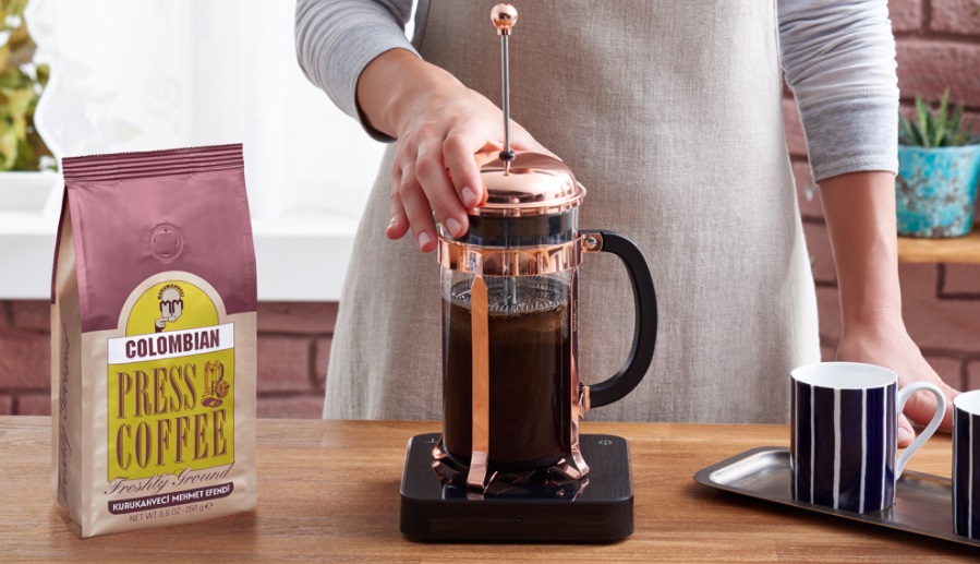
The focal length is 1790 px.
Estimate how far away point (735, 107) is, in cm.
166.7
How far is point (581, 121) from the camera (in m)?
1.638
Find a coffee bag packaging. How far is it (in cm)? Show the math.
Pixel: (153, 342)
Endpoints: (149, 525), (159, 152)
Apparent size = sqrt((159 - 149)**2 + (525 - 152)**2) = 373 px
Physical size ~ 26.4 cm
Depth = focal length * physical size / apparent size = 1790 * 26.4 / 373 = 126.7 cm
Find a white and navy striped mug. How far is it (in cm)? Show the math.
Pixel: (850, 434)
Endpoints: (835, 508), (864, 364)
Apparent size = sqrt((864 - 835)**2 + (508 - 364)**2) = 147 px
Physical size ~ 10.5 cm
Depth = focal length * physical size / apparent size = 1790 * 10.5 / 147 = 127.9 cm
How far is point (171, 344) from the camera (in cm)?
126.5
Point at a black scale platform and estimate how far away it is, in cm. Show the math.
Pixel: (521, 501)
Endpoints: (401, 505), (632, 496)
Apparent size = sqrt((632 - 401)**2 + (505 - 496)**2) = 231 px
Physical size ~ 16.2 cm
Depth = focal length * physical size / apparent size = 1790 * 16.2 / 231 = 125.5 cm
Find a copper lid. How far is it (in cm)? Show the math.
Pixel: (528, 186)
Endpoints: (483, 183), (584, 189)
Apparent size = sqrt((584 - 483)**2 + (189 - 183)**2) = 101 px
Physical size ~ 7.0 cm
Depth = focal length * physical size / apparent size = 1790 * 7.0 / 101 = 124.1 cm
